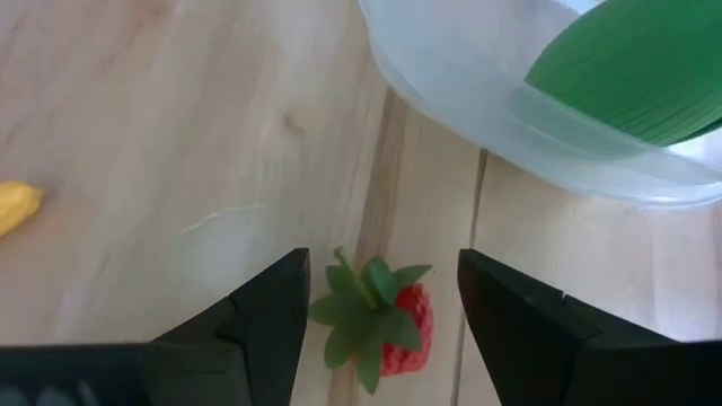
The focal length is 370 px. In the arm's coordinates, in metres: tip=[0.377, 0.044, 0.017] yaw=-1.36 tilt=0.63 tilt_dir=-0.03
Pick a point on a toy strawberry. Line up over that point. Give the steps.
Toy strawberry: pixel (375, 309)
Where the gripper would land: (391, 265)
Gap right in the image ≈ -0.005 m
Gap up in the image ≈ -0.012 m
Image right, in the arm's axes = (cos(yaw), sin(yaw)) = (cos(-1.36), sin(-1.36)) = (0.209, -0.978)
Image up, in the arm's axes = (-sin(yaw), cos(yaw)) = (0.978, 0.209)
Move = gap right * image right + gap up * image up = -0.005 * (0.209, -0.978) + (-0.012) * (0.978, 0.209) = (-0.013, 0.002) m
Target = tip + move = (0.377, 0.044) + (-0.013, 0.002) = (0.364, 0.046) m
Distance to move = sqrt((-0.013)^2 + 0.002^2) = 0.013 m
Already lined up (within 0.02 m)? 0.013 < 0.02, so yes
